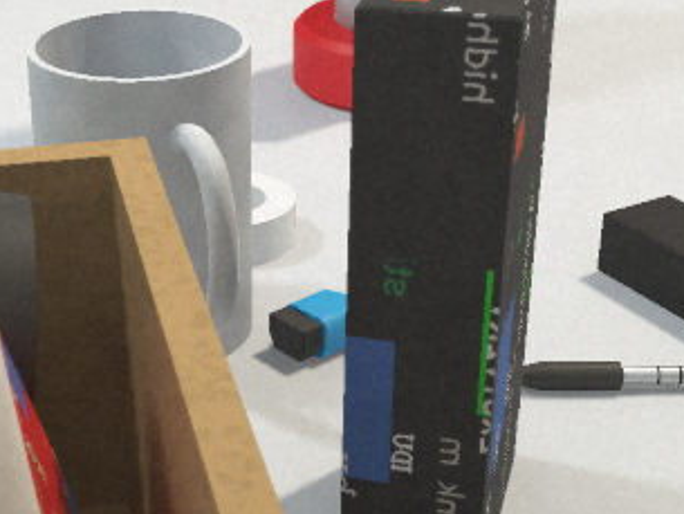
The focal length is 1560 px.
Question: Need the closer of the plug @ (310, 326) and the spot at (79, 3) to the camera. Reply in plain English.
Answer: The closer one is the plug @ (310, 326).

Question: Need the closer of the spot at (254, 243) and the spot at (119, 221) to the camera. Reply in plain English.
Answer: The closer one is the spot at (119, 221).

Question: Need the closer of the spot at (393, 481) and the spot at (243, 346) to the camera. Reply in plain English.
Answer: The closer one is the spot at (393, 481).

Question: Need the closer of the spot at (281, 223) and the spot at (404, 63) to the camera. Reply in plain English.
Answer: The closer one is the spot at (404, 63).

